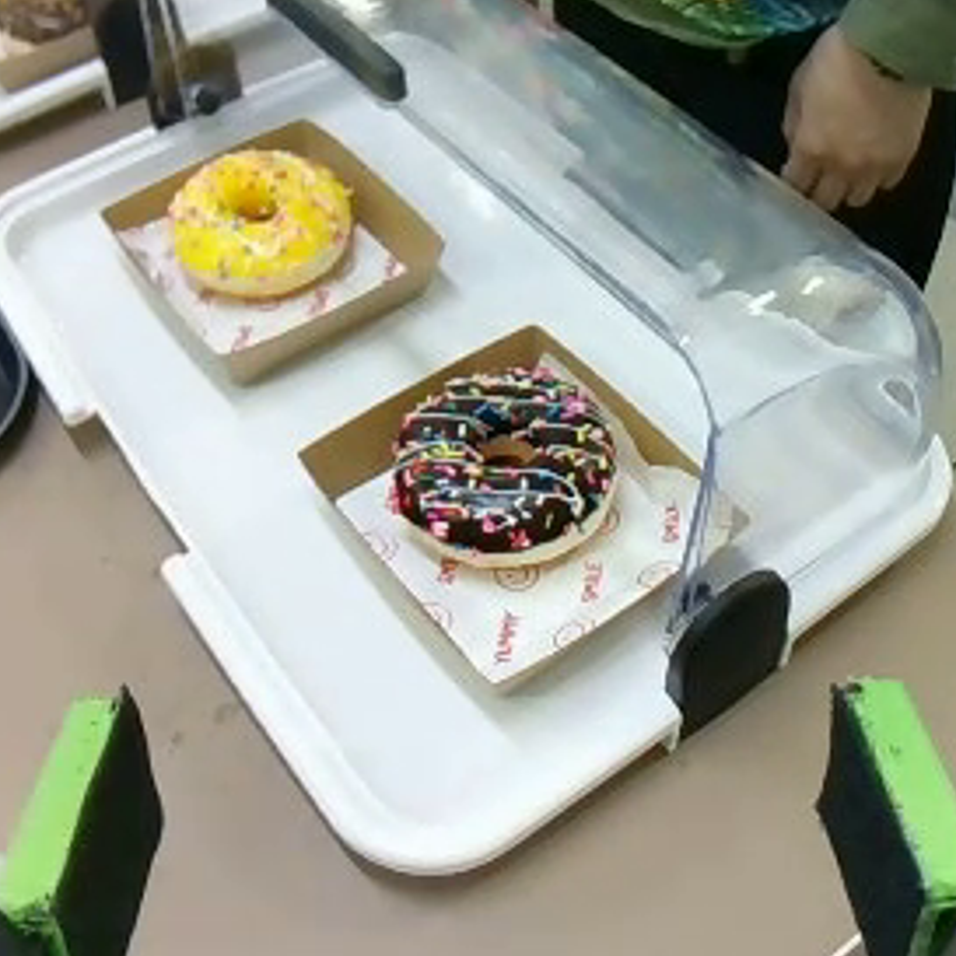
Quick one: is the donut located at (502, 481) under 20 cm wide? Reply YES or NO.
YES

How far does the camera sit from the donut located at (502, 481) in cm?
about 50.7 cm

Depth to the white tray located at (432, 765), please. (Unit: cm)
about 45.2 cm

